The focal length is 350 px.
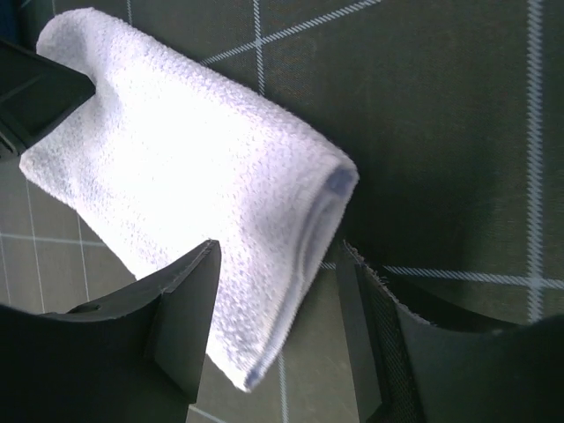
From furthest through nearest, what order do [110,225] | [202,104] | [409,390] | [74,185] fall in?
[74,185] → [110,225] → [202,104] → [409,390]

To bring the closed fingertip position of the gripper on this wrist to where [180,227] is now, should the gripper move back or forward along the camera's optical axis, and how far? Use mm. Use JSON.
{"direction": "forward", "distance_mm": 42}

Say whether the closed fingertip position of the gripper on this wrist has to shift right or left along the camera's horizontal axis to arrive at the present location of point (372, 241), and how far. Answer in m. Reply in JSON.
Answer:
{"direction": "right", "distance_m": 0.040}

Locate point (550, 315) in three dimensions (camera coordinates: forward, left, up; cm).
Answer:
(11.2, -8.8, -3.4)

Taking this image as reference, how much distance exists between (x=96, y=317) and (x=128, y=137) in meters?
0.174

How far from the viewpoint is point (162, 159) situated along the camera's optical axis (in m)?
0.194

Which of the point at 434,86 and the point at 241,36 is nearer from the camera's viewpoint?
the point at 434,86

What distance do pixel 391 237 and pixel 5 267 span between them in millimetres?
474

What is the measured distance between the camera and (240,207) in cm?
16.3

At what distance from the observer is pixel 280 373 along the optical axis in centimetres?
18.2

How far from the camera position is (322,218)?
14.0 cm

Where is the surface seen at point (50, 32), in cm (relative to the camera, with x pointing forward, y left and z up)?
(22.7, 15.4, 11.9)

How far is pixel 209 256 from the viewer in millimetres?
126

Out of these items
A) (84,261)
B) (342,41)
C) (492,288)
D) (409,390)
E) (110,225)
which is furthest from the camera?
(84,261)

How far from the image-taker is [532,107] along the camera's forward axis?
0.109 meters

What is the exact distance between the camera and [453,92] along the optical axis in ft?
0.399

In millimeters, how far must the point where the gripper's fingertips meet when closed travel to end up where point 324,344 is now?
53

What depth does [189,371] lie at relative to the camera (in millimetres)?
104

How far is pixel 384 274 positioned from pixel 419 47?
8.5cm

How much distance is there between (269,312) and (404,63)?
118mm

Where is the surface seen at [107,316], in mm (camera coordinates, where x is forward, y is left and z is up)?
(63, 32, -19)

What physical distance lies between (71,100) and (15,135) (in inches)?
1.86

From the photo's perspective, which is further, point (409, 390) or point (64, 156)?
point (64, 156)

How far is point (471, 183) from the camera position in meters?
0.121

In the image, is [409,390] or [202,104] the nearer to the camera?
[409,390]

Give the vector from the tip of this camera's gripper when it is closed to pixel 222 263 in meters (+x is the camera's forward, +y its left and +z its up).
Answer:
(0.023, 0.028, -0.008)

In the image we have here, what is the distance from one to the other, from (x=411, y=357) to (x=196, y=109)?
0.491 feet
